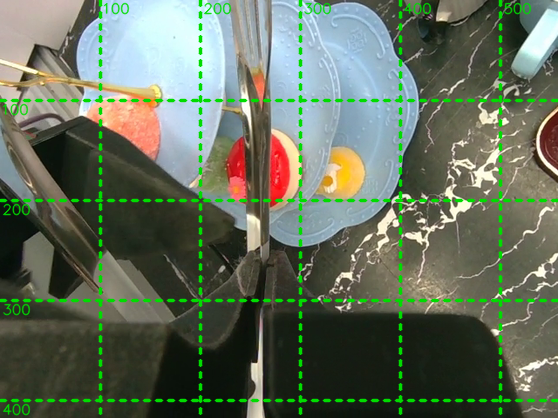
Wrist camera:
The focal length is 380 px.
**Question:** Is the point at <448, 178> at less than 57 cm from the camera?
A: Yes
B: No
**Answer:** A

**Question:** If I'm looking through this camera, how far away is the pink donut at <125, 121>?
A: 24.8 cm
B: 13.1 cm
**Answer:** A

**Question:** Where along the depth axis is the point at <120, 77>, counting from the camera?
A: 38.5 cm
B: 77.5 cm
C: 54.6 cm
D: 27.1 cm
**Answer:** D

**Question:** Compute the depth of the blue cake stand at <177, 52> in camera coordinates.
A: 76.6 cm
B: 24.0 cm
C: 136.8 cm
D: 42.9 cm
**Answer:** B

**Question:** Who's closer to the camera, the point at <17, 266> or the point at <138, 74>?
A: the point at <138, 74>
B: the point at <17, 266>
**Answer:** B

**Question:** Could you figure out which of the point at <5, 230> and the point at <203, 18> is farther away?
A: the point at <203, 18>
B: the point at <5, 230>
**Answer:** A

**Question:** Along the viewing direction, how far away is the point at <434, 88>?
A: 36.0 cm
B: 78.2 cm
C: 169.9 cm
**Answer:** A

